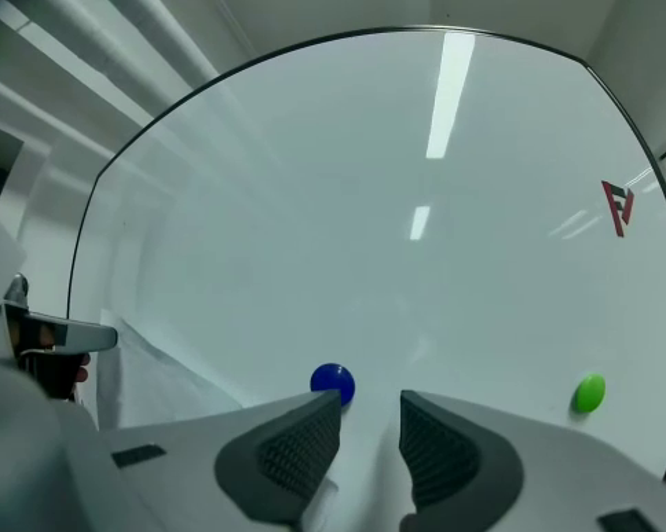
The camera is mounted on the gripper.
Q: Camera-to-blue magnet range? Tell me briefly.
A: Measured from the camera, the blue magnet is 12.0cm away.
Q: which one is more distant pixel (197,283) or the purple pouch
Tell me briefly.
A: There isn't a purple pouch in this view.
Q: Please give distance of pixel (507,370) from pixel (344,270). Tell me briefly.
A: Measured point to point, pixel (507,370) and pixel (344,270) are 12.6cm apart.
